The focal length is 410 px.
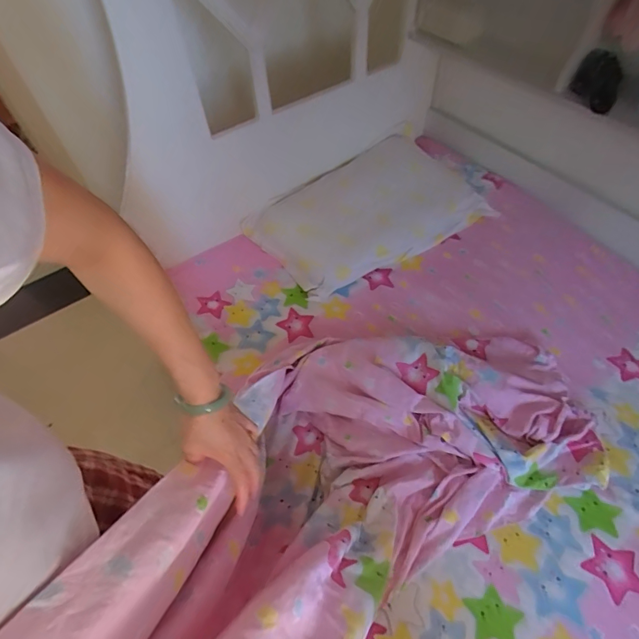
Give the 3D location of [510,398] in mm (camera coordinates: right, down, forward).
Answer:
(420, 173, 896)

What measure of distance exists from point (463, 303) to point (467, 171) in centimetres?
52.0

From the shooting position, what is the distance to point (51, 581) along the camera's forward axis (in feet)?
0.931

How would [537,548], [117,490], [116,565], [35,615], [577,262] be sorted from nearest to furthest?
[35,615] < [116,565] < [117,490] < [537,548] < [577,262]

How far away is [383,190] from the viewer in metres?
1.250

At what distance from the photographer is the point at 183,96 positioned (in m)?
1.008

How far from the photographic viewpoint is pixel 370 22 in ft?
3.497

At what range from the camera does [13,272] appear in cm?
23.7

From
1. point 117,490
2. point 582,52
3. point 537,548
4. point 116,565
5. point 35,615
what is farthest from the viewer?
point 582,52

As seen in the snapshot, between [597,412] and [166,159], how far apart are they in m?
1.291

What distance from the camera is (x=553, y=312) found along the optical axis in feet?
3.667

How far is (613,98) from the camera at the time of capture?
1.001 m

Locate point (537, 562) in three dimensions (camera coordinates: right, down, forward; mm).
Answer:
(411, 457, 768)

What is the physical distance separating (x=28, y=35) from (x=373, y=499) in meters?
1.200

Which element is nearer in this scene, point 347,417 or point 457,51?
point 347,417

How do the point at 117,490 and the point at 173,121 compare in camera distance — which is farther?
the point at 173,121

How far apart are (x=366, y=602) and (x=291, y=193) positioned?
1.099 meters

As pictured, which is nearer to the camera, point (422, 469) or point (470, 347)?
point (422, 469)

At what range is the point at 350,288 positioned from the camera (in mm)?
1193

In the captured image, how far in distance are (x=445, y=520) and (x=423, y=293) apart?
0.593m

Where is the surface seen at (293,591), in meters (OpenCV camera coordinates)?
(-0.029, 0.309, 0.464)

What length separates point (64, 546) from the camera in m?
0.307

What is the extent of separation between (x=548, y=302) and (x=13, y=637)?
1244 mm
